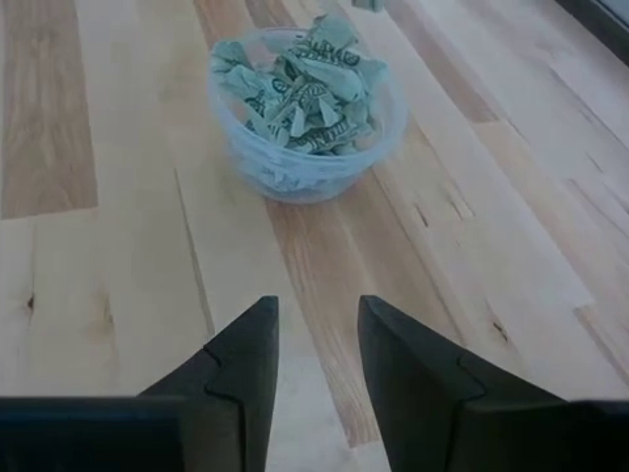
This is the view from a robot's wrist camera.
deeper object, pixel [540, 314] vs pixel [15, 373] ... pixel [540, 314]
deeper object, pixel [577, 125] vs pixel [372, 454] ... pixel [577, 125]
deeper object, pixel [252, 424] vs pixel [161, 135] ... pixel [161, 135]
spatial distance pixel [15, 373] to pixel [161, 135] ... 0.15 meters
line length pixel [577, 125] to pixel [372, 454] ... 0.32 meters
depth reading for pixel [602, 68] ... 0.43 meters
